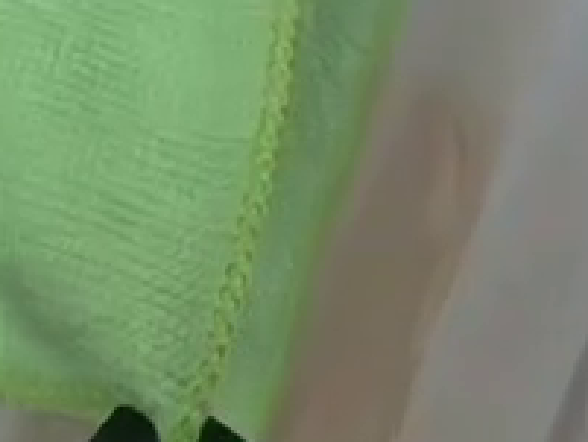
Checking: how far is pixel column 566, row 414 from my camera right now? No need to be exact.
About 24 centimetres
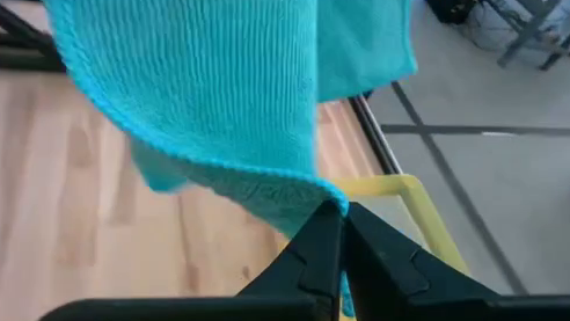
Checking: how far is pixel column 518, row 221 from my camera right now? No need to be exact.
About 191 centimetres
